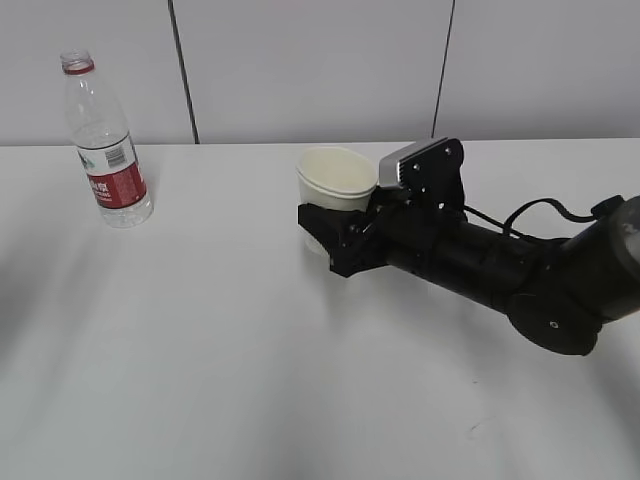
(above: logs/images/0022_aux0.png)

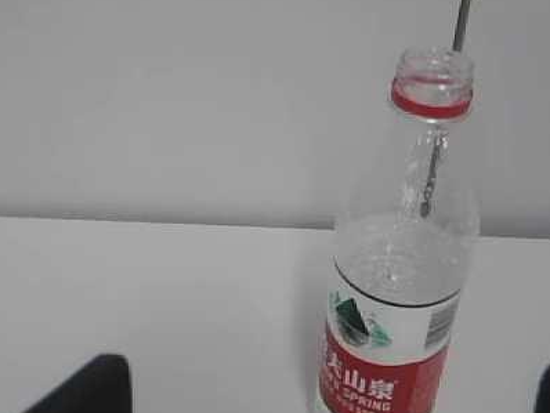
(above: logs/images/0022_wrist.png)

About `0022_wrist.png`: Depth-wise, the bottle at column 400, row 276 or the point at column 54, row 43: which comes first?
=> bottle at column 400, row 276
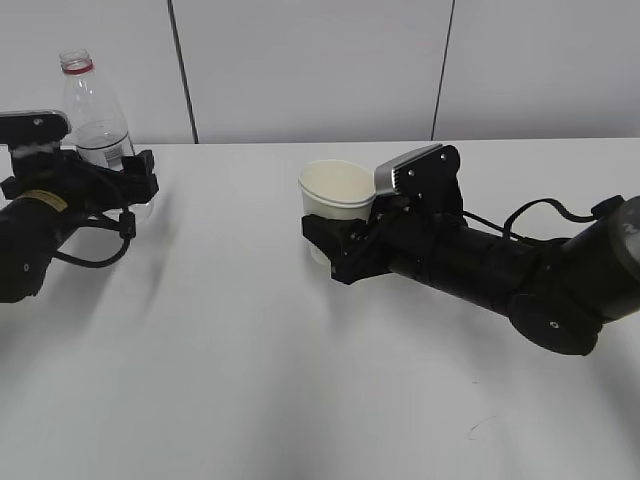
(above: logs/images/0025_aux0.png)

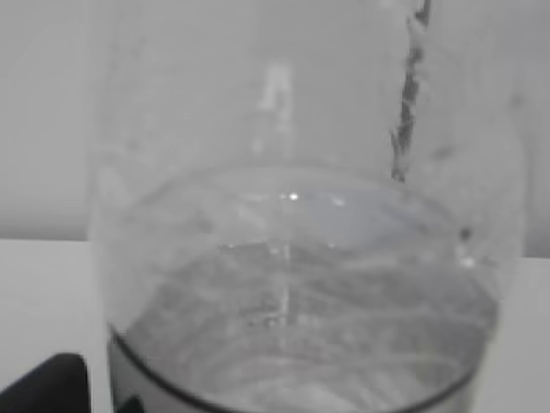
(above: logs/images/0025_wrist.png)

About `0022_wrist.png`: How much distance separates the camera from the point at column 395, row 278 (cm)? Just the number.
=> 28.2
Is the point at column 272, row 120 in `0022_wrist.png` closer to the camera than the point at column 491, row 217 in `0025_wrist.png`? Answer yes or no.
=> no
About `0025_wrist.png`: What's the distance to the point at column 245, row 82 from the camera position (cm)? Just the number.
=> 32.1
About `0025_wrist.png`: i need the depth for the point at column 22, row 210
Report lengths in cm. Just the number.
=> 35.4
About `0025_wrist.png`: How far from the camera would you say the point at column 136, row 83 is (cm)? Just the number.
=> 32.2
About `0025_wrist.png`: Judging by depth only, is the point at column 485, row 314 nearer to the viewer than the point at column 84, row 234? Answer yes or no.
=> yes
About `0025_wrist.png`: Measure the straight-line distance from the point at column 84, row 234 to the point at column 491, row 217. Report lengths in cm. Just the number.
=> 21.5
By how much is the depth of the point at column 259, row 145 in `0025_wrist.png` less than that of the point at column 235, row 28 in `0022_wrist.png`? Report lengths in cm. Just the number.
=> 13.6
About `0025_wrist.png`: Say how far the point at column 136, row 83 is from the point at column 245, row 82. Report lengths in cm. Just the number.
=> 5.0
